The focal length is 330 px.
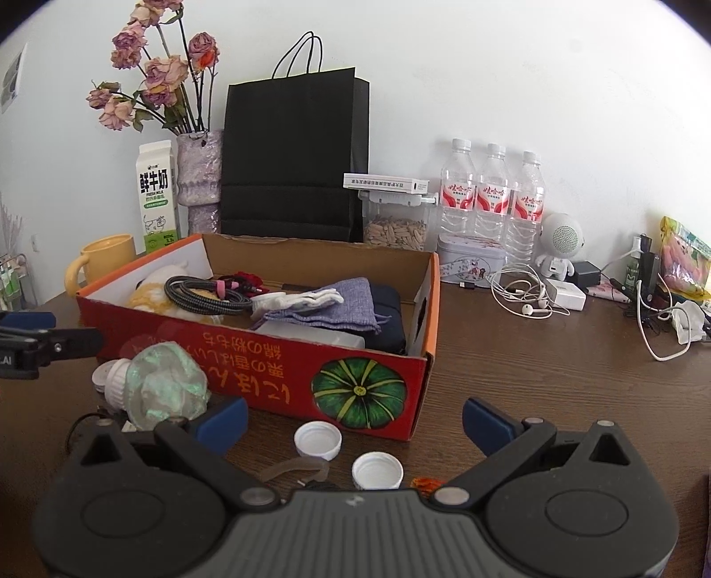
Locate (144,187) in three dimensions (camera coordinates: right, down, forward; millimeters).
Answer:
(-410, -259, 505)

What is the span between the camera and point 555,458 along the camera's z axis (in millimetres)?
73

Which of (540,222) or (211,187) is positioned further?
(211,187)

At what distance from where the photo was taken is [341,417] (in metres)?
0.214

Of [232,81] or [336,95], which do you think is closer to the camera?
[336,95]

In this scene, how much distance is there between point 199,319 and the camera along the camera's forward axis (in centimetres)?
27.1

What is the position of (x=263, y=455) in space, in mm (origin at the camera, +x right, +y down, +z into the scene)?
(-61, 87, 198)

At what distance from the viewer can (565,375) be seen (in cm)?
28.5

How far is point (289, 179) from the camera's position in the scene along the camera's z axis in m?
0.509

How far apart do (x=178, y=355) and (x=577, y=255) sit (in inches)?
25.95

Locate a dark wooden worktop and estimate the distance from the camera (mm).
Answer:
(533, 364), 302 mm

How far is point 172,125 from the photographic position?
49.4 cm

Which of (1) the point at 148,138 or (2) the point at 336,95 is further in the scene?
(1) the point at 148,138

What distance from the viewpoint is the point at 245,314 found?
12.02 inches

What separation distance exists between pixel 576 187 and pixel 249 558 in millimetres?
679

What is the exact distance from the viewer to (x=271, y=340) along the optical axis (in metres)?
0.194

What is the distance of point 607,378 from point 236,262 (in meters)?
0.490

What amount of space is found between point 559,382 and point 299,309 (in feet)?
0.833

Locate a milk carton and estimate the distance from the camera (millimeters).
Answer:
(157, 195), 524 millimeters
